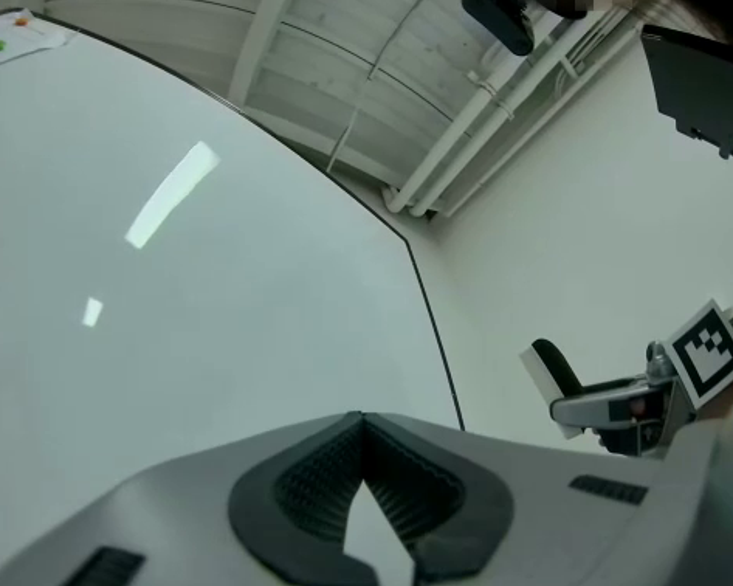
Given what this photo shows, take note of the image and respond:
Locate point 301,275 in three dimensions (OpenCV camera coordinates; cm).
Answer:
(-9.0, -2.5, 31.6)

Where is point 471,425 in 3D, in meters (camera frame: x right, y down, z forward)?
(0.517, 0.640, 0.983)

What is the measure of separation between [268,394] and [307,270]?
0.598ft

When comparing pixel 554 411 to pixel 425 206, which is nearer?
pixel 554 411

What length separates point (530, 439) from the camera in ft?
3.126

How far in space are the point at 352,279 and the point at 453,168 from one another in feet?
4.712

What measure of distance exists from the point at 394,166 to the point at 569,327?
1.581m

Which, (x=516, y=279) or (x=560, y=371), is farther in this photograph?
(x=516, y=279)

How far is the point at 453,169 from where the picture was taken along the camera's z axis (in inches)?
56.37

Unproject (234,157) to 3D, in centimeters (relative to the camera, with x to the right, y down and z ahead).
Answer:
(-20.8, -21.9, 31.7)

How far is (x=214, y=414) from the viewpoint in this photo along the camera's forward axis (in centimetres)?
15.7

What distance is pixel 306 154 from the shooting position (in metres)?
1.503

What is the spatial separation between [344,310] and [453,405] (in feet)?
1.103

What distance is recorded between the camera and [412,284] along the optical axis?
61.9cm

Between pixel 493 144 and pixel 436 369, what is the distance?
1805 millimetres

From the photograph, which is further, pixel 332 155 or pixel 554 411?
pixel 332 155

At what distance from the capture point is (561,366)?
0.654 feet

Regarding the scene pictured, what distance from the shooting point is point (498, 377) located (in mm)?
1211

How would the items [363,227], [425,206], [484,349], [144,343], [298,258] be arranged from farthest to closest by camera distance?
[425,206], [484,349], [363,227], [298,258], [144,343]

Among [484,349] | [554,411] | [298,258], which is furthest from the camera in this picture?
[484,349]

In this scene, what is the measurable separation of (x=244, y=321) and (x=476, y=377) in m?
1.332

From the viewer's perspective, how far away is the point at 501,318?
4.265ft

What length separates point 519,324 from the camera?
1.198 metres
